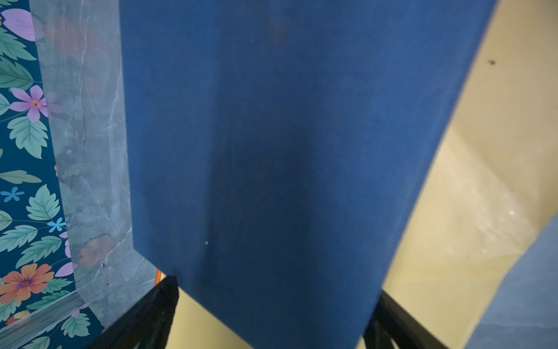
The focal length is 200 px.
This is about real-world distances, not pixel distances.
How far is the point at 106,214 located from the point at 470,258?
0.431m

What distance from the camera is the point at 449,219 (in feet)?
0.333

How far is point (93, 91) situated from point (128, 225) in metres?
0.180

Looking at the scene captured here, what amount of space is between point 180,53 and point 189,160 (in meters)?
0.044

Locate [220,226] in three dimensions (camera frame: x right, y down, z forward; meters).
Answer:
(-0.023, 0.022, 0.092)

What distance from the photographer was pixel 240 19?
68 mm

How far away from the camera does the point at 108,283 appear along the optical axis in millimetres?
377

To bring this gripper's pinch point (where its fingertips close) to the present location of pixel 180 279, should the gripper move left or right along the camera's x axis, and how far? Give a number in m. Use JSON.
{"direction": "left", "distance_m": 0.049}

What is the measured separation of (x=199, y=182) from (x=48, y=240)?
2.030 feet

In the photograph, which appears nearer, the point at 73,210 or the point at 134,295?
the point at 134,295

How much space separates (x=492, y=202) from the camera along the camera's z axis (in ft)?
0.303

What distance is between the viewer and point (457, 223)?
0.329ft

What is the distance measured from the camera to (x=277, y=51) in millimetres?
64

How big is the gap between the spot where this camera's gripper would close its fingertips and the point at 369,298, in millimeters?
45

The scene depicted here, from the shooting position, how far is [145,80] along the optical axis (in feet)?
0.318

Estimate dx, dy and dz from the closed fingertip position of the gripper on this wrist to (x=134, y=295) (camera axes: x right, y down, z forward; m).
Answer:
(-0.223, 0.135, 0.231)

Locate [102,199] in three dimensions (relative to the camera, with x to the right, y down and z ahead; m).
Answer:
(-0.269, 0.035, 0.315)

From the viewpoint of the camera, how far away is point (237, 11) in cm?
6.8

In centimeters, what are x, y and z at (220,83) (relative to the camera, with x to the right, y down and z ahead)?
(-1.9, -3.4, 7.7)

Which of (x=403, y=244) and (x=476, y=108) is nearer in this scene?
(x=476, y=108)

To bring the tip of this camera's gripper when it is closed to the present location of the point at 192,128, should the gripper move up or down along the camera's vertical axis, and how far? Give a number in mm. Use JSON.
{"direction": "up", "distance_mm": 71}

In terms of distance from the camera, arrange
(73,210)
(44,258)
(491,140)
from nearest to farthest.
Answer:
(491,140)
(73,210)
(44,258)

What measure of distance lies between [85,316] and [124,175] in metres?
0.528

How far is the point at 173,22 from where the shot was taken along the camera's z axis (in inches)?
3.24

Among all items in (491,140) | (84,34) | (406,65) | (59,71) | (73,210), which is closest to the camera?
(406,65)

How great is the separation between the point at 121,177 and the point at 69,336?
514 millimetres

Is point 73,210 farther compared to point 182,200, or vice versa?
point 73,210
